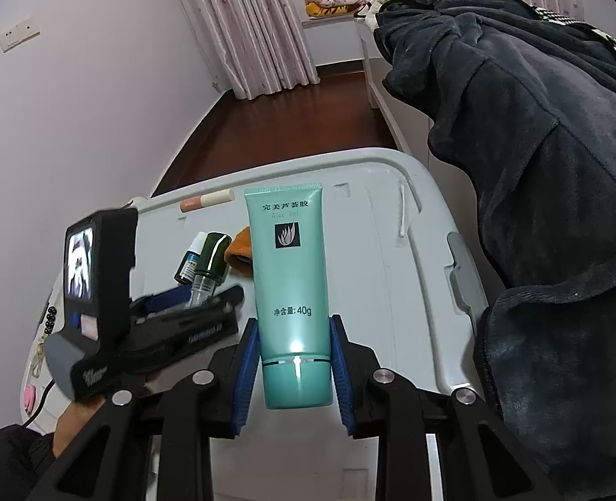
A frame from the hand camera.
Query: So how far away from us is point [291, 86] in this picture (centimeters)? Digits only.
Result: 160.1
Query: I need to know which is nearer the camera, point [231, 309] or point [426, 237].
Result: point [231, 309]
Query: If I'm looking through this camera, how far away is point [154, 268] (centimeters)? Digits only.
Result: 31.6
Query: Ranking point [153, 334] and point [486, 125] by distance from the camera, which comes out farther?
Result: point [486, 125]
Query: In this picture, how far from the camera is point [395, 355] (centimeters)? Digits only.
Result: 18.9
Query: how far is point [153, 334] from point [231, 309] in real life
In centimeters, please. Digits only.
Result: 5.8
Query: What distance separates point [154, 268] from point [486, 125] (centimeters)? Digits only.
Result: 40.4
